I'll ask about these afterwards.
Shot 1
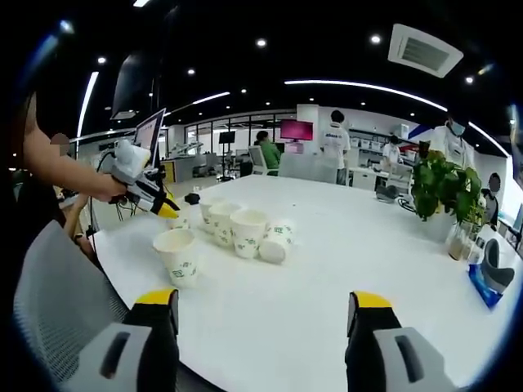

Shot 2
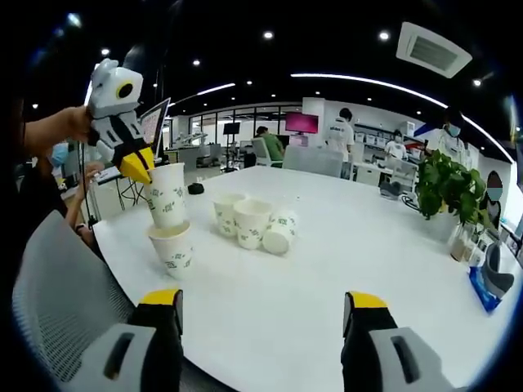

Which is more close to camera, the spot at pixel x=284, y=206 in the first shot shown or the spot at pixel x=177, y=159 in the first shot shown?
spot at pixel x=284, y=206 in the first shot shown
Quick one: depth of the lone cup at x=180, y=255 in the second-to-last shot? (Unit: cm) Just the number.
23
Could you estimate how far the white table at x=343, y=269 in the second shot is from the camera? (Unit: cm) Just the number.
29
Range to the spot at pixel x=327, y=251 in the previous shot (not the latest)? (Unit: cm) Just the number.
37
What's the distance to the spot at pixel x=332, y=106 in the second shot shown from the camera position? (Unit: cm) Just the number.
400
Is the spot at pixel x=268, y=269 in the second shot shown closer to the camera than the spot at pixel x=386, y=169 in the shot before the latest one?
yes
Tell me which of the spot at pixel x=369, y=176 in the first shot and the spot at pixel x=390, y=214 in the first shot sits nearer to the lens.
spot at pixel x=390, y=214 in the first shot
